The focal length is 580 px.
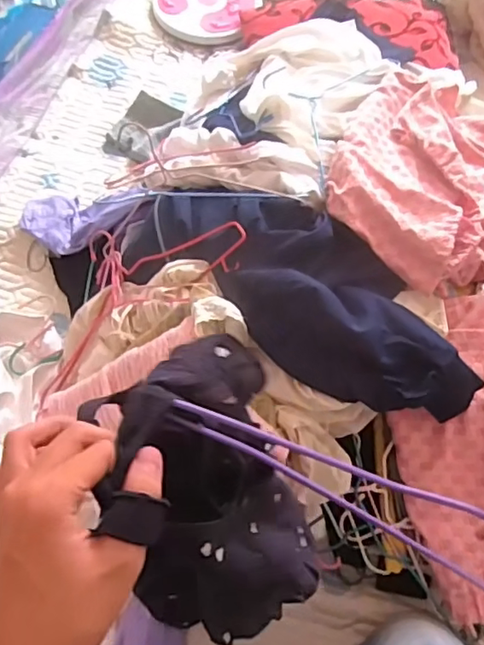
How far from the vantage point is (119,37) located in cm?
129.5

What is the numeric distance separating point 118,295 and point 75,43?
0.73 m

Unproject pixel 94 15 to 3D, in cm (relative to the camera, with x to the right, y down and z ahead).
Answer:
(-34.3, -71.3, 131.5)

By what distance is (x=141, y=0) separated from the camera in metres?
1.32

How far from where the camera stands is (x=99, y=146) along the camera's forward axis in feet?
3.88

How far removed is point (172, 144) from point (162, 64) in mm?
361

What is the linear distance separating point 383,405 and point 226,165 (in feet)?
1.45

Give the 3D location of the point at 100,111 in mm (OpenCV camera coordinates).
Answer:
(-303, -452, 1221)

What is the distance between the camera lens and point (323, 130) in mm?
923

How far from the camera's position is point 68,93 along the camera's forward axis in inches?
48.61

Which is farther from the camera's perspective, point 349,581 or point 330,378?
point 349,581

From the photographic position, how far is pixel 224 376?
42.1 centimetres

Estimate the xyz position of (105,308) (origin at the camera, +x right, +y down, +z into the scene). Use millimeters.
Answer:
(-215, -23, 916)

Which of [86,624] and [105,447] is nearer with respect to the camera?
[86,624]

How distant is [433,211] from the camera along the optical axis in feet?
2.63

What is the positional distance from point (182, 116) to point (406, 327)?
0.71 meters

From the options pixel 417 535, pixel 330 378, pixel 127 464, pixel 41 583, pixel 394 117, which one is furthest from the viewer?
pixel 394 117

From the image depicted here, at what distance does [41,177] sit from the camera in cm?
114.4

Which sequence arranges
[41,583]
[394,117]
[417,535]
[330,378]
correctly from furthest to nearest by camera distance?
[394,117] > [417,535] > [330,378] > [41,583]

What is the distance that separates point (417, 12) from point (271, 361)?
2.904 feet

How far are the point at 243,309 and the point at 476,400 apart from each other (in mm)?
342

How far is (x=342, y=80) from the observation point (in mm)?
988

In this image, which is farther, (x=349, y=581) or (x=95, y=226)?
(x=95, y=226)
